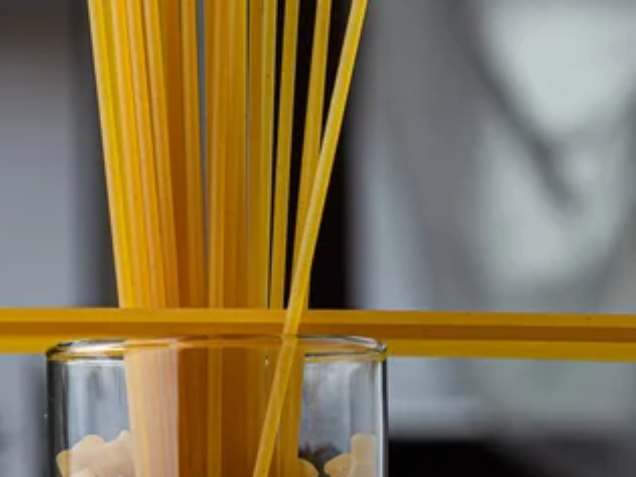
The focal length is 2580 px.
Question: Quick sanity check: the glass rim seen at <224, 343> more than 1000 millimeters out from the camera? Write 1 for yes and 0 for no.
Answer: 0

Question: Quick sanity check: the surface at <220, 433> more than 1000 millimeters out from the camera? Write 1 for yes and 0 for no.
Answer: 0

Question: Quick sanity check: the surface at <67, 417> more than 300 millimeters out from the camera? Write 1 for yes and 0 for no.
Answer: 1

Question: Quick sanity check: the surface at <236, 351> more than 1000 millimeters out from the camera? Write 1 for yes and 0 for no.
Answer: 0

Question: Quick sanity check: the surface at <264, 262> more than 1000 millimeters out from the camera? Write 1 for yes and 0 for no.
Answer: 0

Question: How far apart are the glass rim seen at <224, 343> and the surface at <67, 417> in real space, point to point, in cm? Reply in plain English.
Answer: From the glass rim seen at <224, 343> to the surface at <67, 417> it is 4.0 centimeters.

